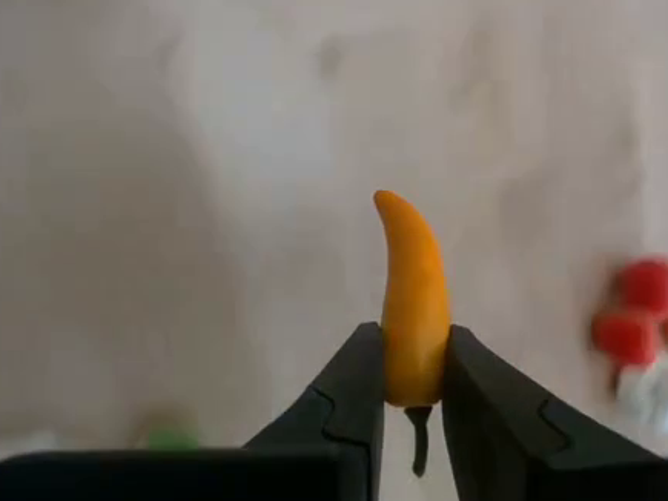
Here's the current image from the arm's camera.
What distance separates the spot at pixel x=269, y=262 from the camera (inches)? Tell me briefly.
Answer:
Relative to the camera, the spot at pixel x=269, y=262 sits at a depth of 6.8 in.
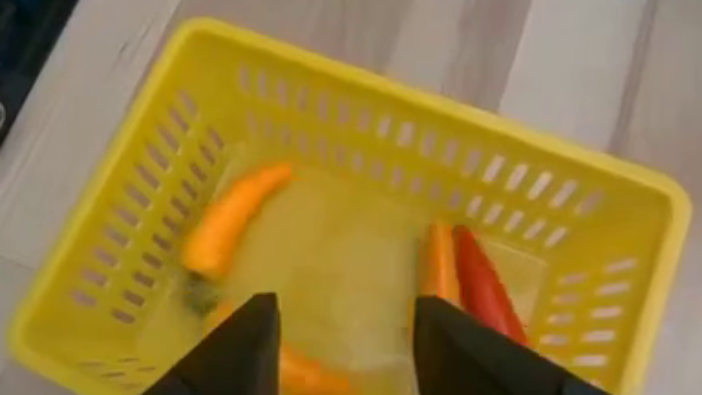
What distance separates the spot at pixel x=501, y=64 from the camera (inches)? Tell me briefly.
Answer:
Relative to the camera, the spot at pixel x=501, y=64 sits at a depth of 9.5 in.
